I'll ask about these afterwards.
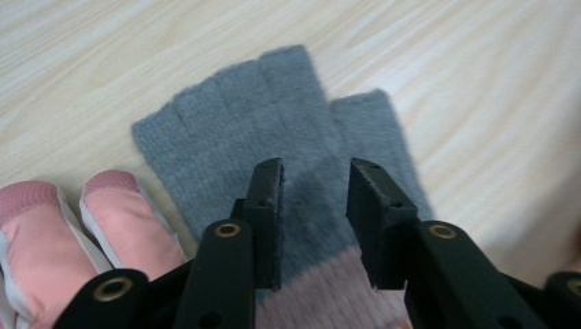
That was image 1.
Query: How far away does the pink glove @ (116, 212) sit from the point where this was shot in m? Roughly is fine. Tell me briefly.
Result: Depth: 0.11 meters.
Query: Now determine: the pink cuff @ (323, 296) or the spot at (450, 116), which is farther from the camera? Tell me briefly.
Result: The spot at (450, 116).
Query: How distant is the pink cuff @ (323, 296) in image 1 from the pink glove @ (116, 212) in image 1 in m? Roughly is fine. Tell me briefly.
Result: Close to 0.09 meters.
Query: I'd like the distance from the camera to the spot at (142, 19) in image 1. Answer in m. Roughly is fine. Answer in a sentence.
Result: It's roughly 0.17 meters from the lens.
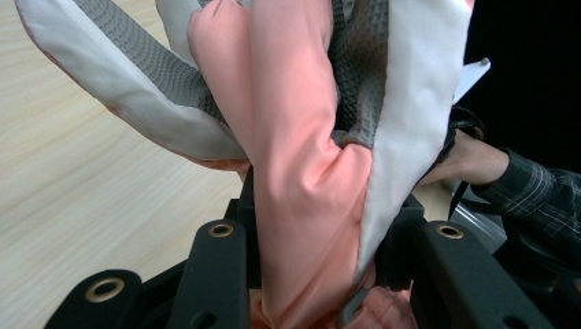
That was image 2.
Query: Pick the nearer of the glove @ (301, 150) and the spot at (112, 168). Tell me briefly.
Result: Going with the glove @ (301, 150).
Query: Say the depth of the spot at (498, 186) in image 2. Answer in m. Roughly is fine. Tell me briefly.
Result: Approximately 0.36 meters.
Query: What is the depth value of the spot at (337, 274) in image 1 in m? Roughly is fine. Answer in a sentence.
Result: I'd say 0.13 meters.
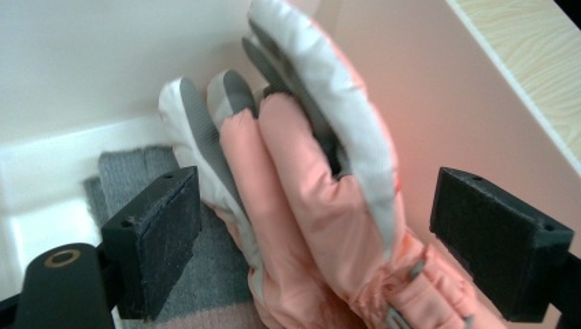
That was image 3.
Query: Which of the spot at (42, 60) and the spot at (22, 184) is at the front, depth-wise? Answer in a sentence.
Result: The spot at (42, 60) is closer to the camera.
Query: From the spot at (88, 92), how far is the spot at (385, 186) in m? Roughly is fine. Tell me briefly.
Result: 0.18 meters or so.
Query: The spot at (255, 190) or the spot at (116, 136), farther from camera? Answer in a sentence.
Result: The spot at (116, 136) is further.
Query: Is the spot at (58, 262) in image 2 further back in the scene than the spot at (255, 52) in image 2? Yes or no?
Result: Yes.
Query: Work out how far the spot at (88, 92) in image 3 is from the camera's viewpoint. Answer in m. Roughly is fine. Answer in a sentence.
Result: That's 0.18 meters.
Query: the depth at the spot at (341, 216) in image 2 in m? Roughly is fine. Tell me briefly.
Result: Approximately 0.07 meters.
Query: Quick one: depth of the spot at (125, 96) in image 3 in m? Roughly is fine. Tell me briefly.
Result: Around 0.19 meters.
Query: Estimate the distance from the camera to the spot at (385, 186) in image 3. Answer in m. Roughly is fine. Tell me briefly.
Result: About 0.10 meters from the camera.
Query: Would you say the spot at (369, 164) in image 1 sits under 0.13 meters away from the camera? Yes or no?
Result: Yes.
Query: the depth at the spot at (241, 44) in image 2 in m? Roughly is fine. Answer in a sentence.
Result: It's about 0.08 meters away.
